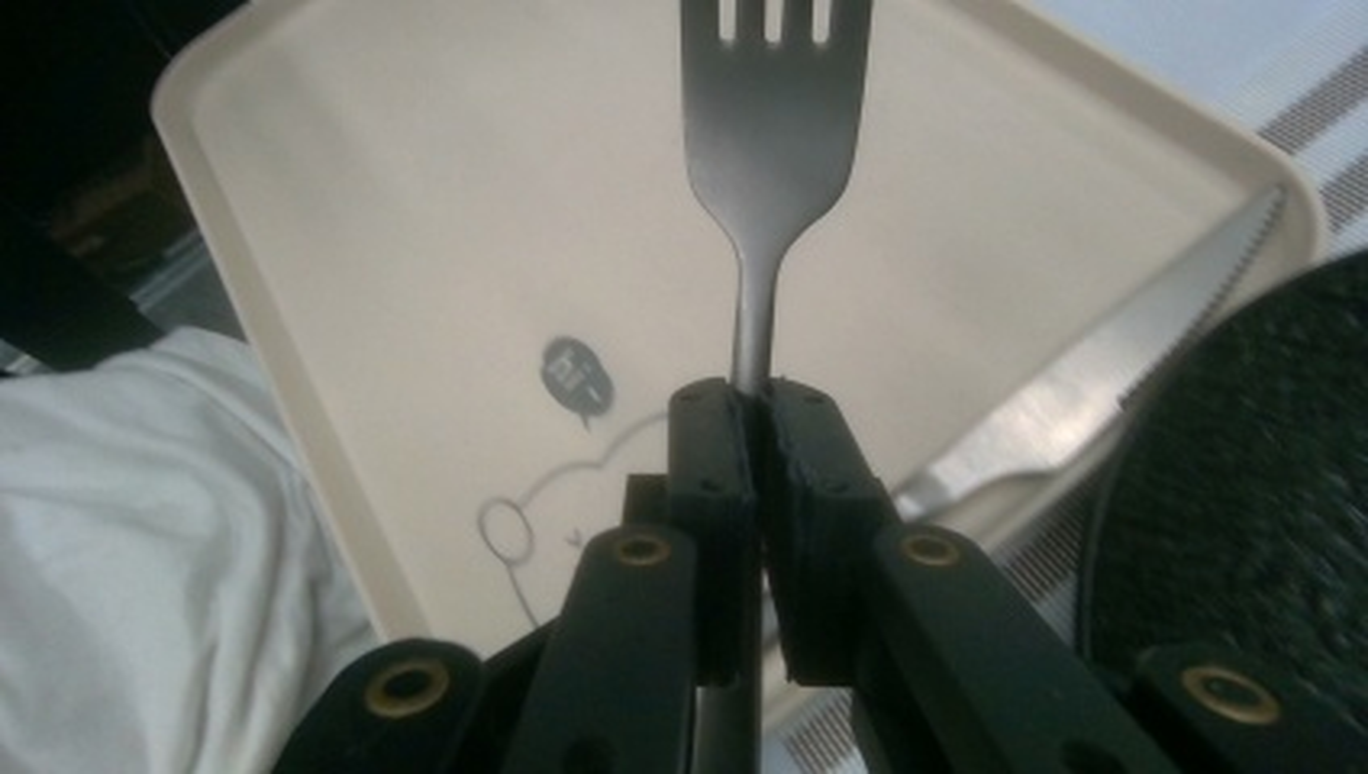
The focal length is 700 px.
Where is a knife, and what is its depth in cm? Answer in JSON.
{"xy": [1024, 443], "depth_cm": 17.4}
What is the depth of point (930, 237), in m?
0.208
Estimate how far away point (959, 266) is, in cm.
20.2
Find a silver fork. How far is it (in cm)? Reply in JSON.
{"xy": [772, 88], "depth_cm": 9.2}
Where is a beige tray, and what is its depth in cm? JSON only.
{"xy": [424, 146], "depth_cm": 27.4}
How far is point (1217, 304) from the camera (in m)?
0.176
